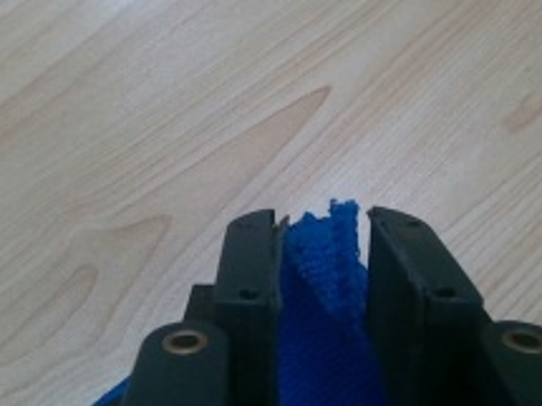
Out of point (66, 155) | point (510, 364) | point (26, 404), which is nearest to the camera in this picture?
point (510, 364)

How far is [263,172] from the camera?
171 mm

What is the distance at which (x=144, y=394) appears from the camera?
0.199ft

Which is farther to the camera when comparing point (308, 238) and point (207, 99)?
point (207, 99)

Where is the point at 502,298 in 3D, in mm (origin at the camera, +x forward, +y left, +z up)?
(159, -68, -28)

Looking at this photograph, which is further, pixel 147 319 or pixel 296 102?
pixel 296 102

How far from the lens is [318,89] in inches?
7.39

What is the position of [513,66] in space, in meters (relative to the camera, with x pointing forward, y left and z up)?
(0.201, -0.088, 0.050)

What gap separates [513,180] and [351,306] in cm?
8.2

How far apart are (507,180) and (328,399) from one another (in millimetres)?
99

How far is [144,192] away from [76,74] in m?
0.051

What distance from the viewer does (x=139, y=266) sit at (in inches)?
6.04

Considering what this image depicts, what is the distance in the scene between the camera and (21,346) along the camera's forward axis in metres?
0.140

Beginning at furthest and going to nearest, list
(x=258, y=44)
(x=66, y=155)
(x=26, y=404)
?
(x=258, y=44) → (x=66, y=155) → (x=26, y=404)

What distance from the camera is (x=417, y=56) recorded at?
199 millimetres

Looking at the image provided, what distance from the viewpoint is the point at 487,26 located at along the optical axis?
20.9 cm

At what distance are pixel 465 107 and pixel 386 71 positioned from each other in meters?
0.030

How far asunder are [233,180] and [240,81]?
38mm

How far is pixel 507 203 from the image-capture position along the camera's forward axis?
6.87 inches

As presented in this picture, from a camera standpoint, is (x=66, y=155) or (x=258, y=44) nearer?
(x=66, y=155)

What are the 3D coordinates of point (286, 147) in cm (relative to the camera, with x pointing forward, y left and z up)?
(17.6, -0.5, 1.8)

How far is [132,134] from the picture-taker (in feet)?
0.566

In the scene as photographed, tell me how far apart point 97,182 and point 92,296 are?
0.116ft
